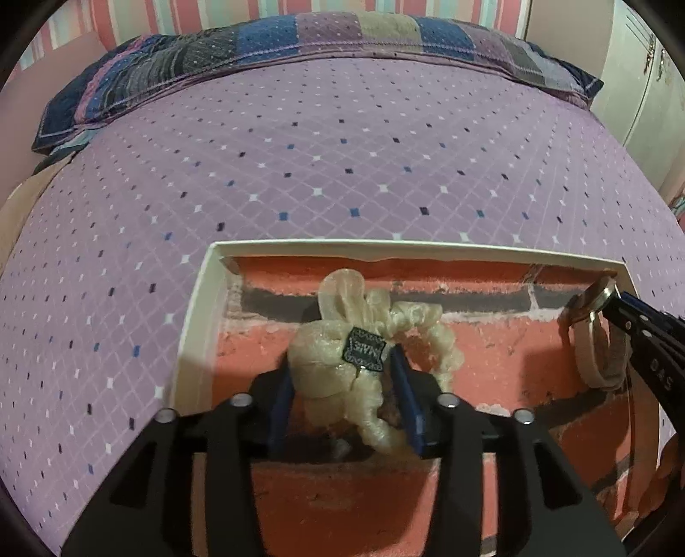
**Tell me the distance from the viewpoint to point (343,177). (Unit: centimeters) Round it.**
21 centimeters.

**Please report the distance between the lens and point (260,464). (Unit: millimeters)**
Estimated at 105 millimeters.

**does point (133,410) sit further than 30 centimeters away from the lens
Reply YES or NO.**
NO

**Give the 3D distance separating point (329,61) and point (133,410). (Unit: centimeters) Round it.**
Straight line: 71 centimeters.

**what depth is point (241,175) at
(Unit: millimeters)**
About 218 millimeters from the camera.

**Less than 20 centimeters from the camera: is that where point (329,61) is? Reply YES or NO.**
NO

